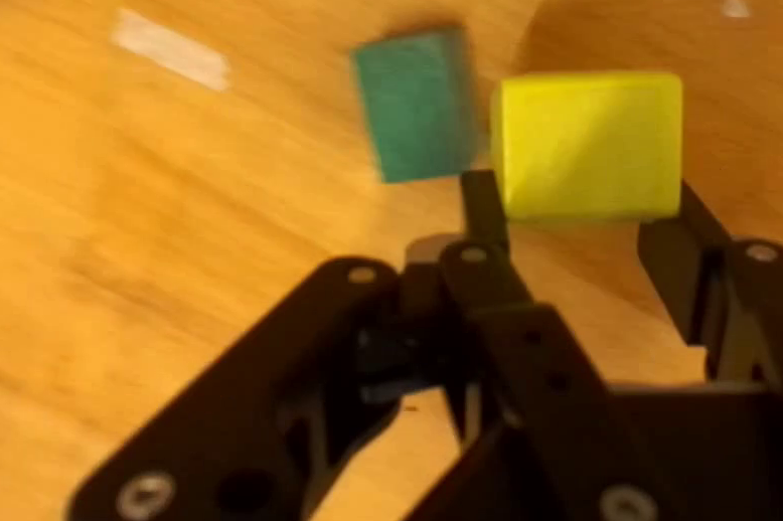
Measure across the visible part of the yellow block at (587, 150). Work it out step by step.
True span ~ 2.9 cm
Opposite edges: (586, 74), (588, 218)
Span in pixels = sqrt((588 - 586)**2 + (218 - 74)**2) = 144 px
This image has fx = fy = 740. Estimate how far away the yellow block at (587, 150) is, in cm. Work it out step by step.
Depth = focal length * true span / span in pixels = 740 * 2.9 / 144 = 14.9 cm
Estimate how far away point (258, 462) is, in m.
0.083
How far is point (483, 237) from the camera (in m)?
0.133
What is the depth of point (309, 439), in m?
0.098
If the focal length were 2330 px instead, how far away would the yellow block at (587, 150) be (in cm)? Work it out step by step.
Depth = focal length * true span / span in pixels = 2330 * 2.9 / 144 = 46.9 cm
